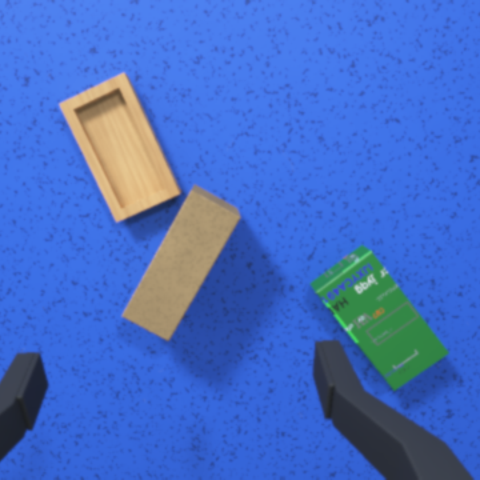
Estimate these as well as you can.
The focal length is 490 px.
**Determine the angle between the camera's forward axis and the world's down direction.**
11°

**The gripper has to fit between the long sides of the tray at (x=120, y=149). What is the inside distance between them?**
3.5cm

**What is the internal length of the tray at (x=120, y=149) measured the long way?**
7.4cm

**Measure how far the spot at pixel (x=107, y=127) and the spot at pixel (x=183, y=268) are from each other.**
11.3cm

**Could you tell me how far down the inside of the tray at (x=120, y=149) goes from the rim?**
0.8cm

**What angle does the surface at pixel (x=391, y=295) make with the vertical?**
90°

